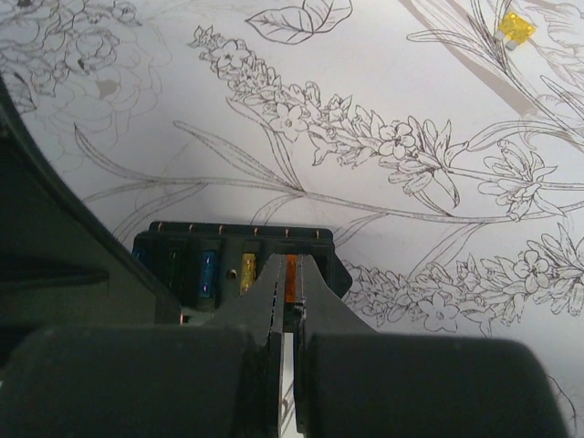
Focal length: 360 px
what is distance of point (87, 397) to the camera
3.0 centimeters
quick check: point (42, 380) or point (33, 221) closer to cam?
point (42, 380)
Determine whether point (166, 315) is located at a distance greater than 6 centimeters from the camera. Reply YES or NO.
YES
